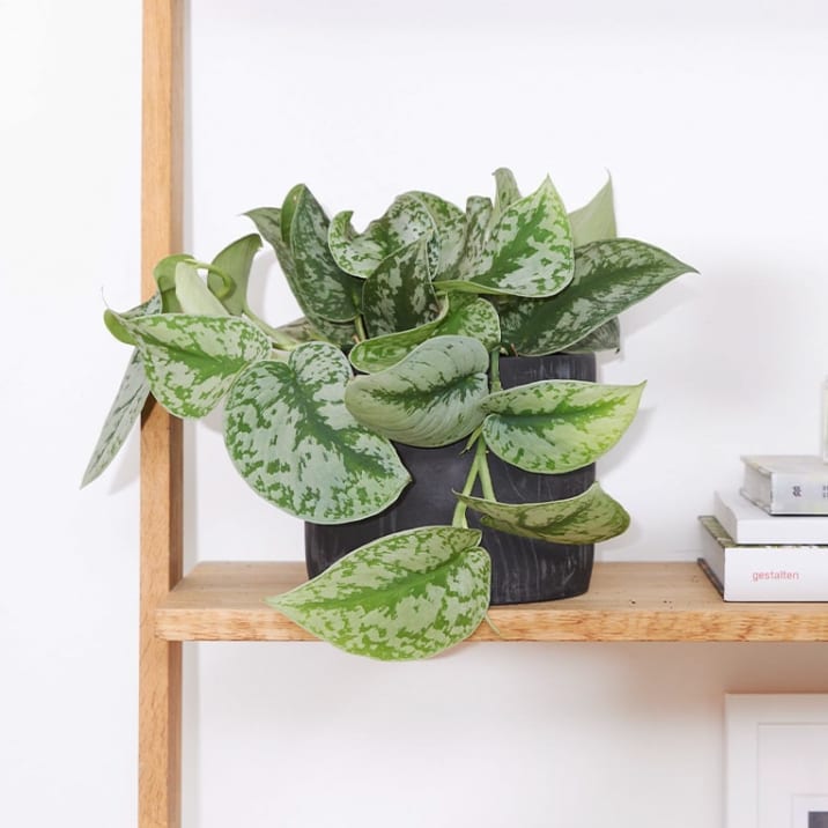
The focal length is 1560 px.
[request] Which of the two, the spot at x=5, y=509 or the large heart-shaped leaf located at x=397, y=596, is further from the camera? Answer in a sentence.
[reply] In terms of distance to the camera, between the spot at x=5, y=509 and the large heart-shaped leaf located at x=397, y=596 the larger belongs to the spot at x=5, y=509.
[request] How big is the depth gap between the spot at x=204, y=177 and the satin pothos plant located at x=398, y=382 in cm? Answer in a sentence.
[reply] The distance from the camera to the spot at x=204, y=177 exceeds that to the satin pothos plant located at x=398, y=382 by 26.3 cm.
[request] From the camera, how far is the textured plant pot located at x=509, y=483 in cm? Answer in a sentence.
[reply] Seen from the camera, the textured plant pot located at x=509, y=483 lies at a depth of 87.9 cm.
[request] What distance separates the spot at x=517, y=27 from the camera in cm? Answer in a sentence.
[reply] From where the picture was taken, the spot at x=517, y=27 is about 105.4 cm away.
